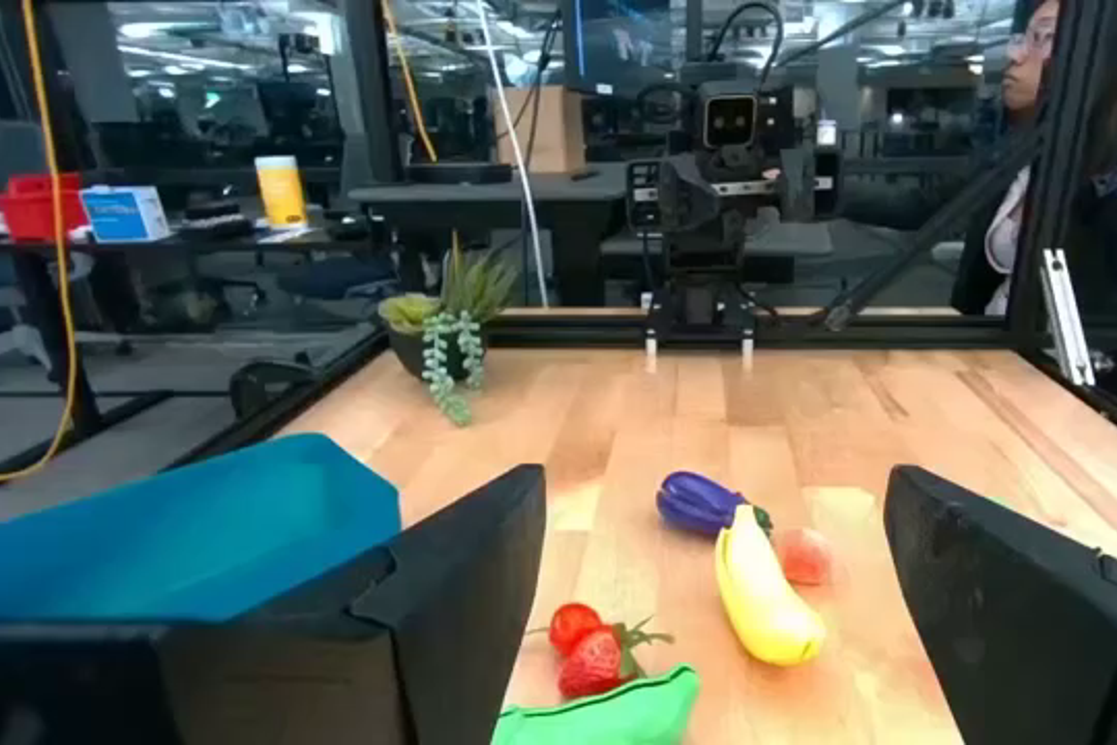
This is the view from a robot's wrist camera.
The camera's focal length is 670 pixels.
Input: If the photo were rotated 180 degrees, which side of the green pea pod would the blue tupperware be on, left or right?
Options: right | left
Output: right
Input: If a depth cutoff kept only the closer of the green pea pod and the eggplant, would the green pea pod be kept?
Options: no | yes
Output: yes
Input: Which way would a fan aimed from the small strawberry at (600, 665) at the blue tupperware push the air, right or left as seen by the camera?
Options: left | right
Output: left
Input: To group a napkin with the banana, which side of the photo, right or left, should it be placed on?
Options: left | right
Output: right
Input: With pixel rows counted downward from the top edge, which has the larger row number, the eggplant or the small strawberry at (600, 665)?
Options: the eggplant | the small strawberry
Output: the small strawberry
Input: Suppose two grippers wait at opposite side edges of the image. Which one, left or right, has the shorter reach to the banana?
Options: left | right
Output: right
